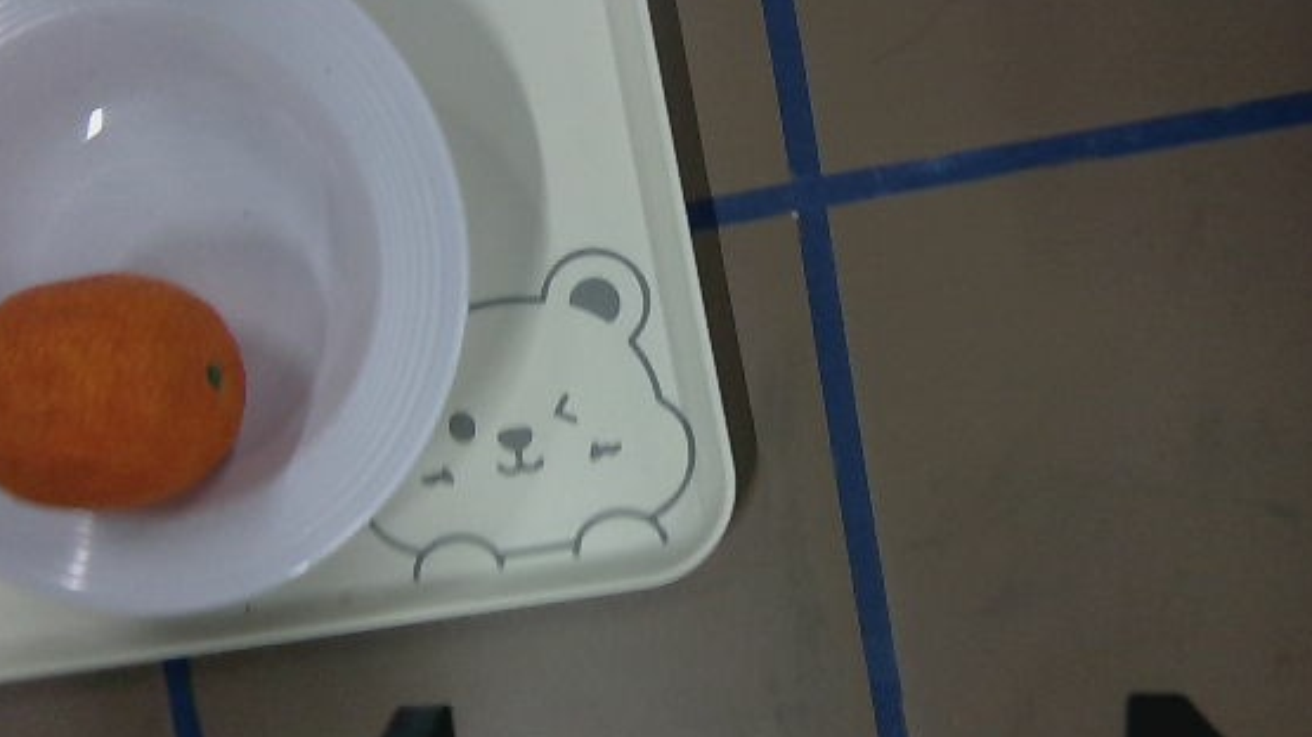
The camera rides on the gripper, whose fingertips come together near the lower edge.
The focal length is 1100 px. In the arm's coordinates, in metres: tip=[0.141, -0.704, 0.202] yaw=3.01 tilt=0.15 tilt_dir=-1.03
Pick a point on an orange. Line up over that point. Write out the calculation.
Orange: at (100, 386)
Going straight down, the gripper lands at: (802, 515)
Offset right in the picture ≈ -0.195 m
Offset up in the picture ≈ 0.050 m
Picture right, in the arm's axes = (cos(yaw), sin(yaw)) = (cos(3.01), sin(3.01)) = (-0.991, 0.131)
Picture up, in the arm's axes = (-sin(yaw), cos(yaw)) = (-0.131, -0.991)
Move = offset right × picture right + offset up × picture up = -0.195 × (-0.991, 0.131) + 0.050 × (-0.131, -0.991) = (0.187, -0.075) m
New position = tip + move = (0.141, -0.704) + (0.187, -0.075) = (0.328, -0.779) m
Length of the move = √(0.187² + (-0.075)²) = 0.201 m
Lined up before the move (within 0.02 m)? 0.201 ≥ 0.02, so no
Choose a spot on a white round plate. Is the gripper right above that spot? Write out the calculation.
White round plate: at (173, 105)
Going straight down, the gripper lands at: (802, 515)
Offset right in the picture ≈ -0.205 m
Offset up in the picture ≈ 0.141 m
Picture right, in the arm's axes = (cos(yaw), sin(yaw)) = (cos(3.01), sin(3.01)) = (-0.991, 0.131)
Picture up, in the arm's axes = (-sin(yaw), cos(yaw)) = (-0.131, -0.991)
Move = offset right × picture right + offset up × picture up = -0.205 × (-0.991, 0.131) + 0.141 × (-0.131, -0.991) = (0.185, -0.167) m
New position = tip + move = (0.141, -0.704) + (0.185, -0.167) = (0.326, -0.871) m
Length of the move = √(0.185² + (-0.167)²) = 0.249 m
Lined up (within 0.02 m)? 0.249 ≥ 0.02, so no
